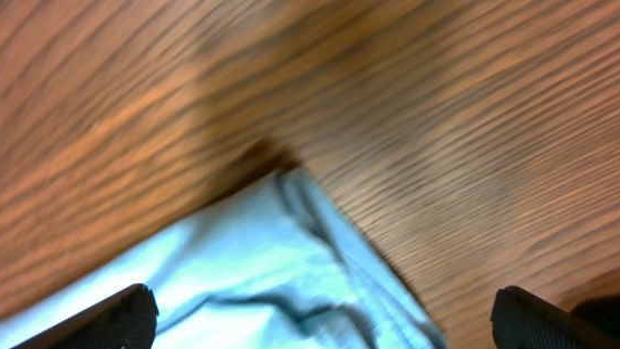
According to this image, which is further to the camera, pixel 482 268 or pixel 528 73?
pixel 482 268

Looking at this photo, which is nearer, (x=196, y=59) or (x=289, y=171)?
(x=196, y=59)

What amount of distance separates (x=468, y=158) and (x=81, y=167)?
17.7cm

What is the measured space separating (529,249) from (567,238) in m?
0.02

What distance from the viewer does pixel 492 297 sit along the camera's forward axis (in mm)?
203

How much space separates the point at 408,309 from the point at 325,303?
1.95 inches

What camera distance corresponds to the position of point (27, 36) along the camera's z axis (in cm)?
14.2

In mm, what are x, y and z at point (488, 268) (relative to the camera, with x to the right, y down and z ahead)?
(98, 51, 193)

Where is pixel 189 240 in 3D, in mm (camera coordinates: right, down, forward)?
(-61, 33, 184)

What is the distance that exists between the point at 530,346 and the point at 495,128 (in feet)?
0.33

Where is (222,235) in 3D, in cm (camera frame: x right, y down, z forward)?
(-4.3, 3.0, 18.1)

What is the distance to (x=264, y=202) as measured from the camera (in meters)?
0.17

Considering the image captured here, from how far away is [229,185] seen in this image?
17.2 cm

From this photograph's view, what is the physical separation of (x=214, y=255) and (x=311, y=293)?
55 millimetres

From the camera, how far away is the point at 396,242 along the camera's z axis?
186 millimetres

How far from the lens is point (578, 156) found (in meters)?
0.16

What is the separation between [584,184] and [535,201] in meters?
0.02

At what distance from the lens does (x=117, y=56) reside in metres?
0.14

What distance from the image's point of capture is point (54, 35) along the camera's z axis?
5.56 inches

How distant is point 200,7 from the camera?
0.14 metres

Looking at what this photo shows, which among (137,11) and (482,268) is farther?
(482,268)
